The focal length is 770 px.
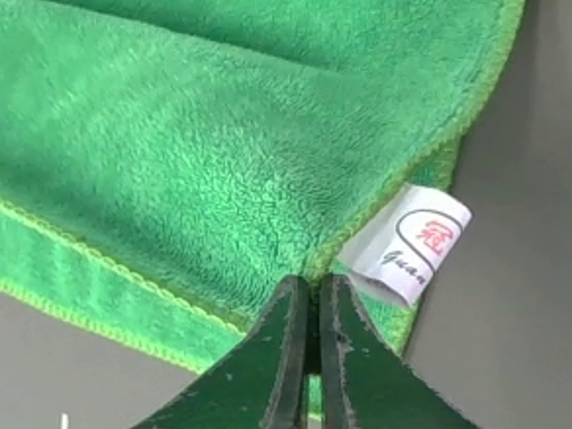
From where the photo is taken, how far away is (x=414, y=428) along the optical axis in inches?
3.07

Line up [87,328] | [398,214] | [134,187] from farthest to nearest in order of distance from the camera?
1. [87,328]
2. [134,187]
3. [398,214]

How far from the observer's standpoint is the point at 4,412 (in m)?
0.30

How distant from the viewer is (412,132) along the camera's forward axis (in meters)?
0.18

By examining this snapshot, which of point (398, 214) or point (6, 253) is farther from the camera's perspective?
point (6, 253)

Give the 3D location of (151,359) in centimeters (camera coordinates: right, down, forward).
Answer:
(-4.5, 4.9, 26.5)

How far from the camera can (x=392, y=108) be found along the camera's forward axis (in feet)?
0.63

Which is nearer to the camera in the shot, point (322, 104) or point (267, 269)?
point (267, 269)

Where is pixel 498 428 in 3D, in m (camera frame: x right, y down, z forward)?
(0.058, 0.058, 0.206)

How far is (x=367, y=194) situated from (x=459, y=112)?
44mm

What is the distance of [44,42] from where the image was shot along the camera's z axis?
0.22 metres

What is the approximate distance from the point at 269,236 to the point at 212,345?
95 mm

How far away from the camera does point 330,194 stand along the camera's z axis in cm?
16.3

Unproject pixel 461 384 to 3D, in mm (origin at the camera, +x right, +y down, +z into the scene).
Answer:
(49, 47, 211)

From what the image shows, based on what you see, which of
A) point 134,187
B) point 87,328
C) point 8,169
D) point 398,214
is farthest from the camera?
point 87,328

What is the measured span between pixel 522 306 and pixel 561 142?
45 mm

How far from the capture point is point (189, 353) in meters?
0.25

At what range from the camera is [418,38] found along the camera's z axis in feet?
0.67

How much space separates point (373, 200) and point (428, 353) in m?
0.07

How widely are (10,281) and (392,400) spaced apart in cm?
23.6

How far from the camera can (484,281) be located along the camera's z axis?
0.675 feet

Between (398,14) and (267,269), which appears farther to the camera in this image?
(398,14)
